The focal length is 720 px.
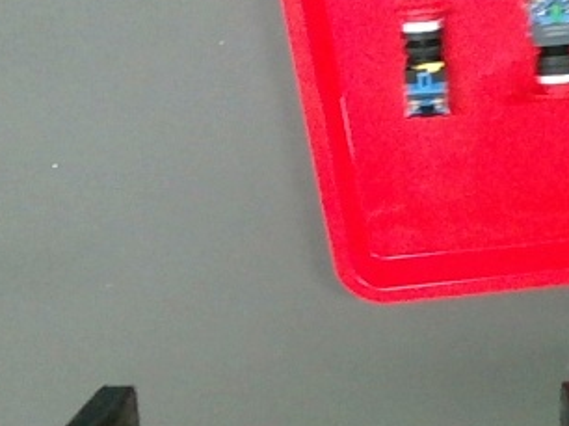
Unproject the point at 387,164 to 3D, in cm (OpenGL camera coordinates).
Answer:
(7.8, 3.7, -54.2)

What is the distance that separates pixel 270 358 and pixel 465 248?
7.66 inches

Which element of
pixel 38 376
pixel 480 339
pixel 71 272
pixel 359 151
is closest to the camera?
pixel 359 151

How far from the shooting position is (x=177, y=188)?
583 millimetres

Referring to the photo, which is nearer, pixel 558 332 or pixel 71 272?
pixel 558 332

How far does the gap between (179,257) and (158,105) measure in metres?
0.128

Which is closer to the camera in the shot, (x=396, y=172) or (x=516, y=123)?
(x=516, y=123)

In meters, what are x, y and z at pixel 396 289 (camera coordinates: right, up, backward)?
(0.087, -0.059, -0.555)

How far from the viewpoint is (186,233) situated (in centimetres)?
59.8

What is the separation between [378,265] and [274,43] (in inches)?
7.44

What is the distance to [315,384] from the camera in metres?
0.636

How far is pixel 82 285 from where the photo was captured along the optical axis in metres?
0.636

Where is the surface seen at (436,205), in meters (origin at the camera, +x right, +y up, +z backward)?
(0.117, 0.006, -0.548)

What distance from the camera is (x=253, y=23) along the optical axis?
51.8 centimetres

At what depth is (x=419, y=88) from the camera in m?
0.486

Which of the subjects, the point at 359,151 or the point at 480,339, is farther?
the point at 480,339

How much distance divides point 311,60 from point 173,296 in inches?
9.52

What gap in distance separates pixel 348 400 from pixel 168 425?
16.6 centimetres

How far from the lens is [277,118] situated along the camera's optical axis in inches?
21.42

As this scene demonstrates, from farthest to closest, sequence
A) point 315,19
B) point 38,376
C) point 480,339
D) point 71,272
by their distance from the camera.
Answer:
point 38,376, point 71,272, point 480,339, point 315,19

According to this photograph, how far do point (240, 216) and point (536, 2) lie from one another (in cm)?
27.7

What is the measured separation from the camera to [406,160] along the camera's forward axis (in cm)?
53.8

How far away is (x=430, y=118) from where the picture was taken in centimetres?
52.1
